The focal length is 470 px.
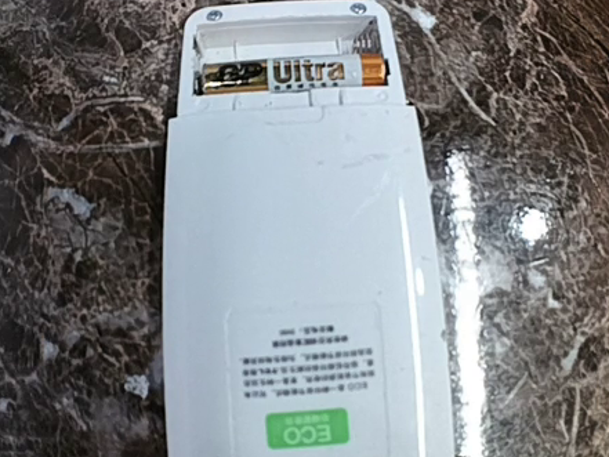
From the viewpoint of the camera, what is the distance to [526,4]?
12.9cm

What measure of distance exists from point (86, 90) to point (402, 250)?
3.71 inches

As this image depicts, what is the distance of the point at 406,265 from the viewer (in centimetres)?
8.9

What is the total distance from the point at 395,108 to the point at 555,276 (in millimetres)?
59

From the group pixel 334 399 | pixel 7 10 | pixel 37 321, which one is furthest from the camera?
pixel 7 10

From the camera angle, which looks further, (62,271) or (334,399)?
(62,271)

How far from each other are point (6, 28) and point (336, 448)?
15.3 cm

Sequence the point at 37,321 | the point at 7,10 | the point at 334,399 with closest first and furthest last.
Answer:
1. the point at 334,399
2. the point at 37,321
3. the point at 7,10

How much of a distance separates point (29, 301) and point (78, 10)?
8.8cm

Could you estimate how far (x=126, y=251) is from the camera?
0.354 ft

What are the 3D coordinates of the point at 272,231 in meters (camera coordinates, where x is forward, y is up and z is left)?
(0.091, -0.001, 0.006)

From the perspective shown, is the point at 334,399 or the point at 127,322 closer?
the point at 334,399

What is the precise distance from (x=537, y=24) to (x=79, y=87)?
0.138 metres

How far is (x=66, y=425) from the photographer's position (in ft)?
0.320

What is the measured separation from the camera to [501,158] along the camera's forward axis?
0.379ft

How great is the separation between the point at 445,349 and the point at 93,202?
0.089 meters

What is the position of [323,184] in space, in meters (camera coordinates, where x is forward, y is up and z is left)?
(0.094, 0.009, -0.004)

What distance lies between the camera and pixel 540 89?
0.121 m

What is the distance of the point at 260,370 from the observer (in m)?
0.083

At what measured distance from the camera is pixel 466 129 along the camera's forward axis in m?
0.117

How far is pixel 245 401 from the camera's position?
82 mm

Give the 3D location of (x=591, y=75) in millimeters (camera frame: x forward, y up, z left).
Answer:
(123, 48, -89)

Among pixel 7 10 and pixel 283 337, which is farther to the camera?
pixel 7 10
